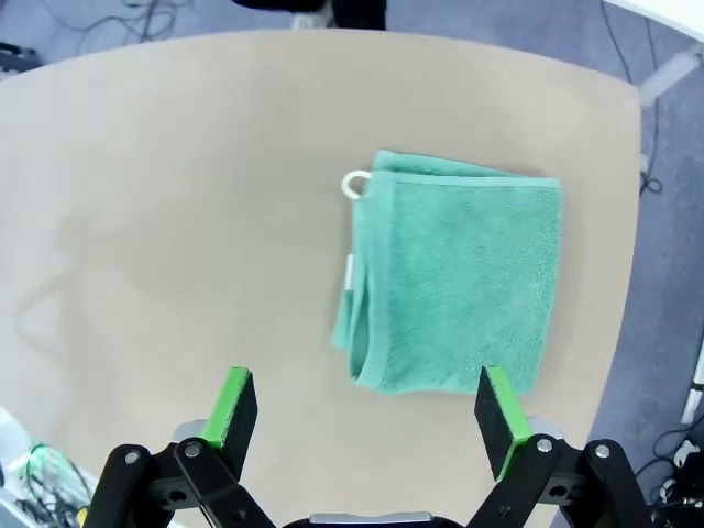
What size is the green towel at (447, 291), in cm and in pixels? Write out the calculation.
True span: about 19.7 cm
Endpoints: (433, 390), (466, 162)
Apparent span = sqrt((466 - 433)^2 + (390 - 162)^2) = 230 px
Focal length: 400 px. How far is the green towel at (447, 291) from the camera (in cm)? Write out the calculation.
Depth = focal length * true span / apparent span = 400 * 19.7 / 230 = 34.3 cm
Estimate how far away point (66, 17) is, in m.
1.590
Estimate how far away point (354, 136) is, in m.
0.355
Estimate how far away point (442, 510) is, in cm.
34.9
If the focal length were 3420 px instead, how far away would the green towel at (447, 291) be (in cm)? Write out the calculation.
Depth = focal length * true span / apparent span = 3420 * 19.7 / 230 = 292.9 cm
